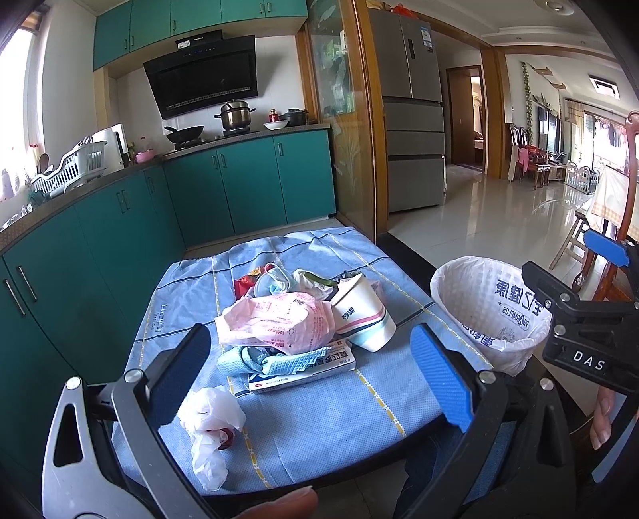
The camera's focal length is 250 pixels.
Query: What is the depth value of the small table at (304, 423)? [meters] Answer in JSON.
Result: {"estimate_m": 0.229}
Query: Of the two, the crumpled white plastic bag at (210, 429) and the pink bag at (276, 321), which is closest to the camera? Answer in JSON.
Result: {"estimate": "crumpled white plastic bag"}
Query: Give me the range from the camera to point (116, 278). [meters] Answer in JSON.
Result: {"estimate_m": 0.719}
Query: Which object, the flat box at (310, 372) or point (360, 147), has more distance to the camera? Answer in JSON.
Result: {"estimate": "point (360, 147)"}
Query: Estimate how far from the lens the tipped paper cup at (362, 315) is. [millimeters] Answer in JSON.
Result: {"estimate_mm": 284}
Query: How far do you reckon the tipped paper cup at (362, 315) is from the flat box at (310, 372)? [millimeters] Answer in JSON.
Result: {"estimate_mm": 91}
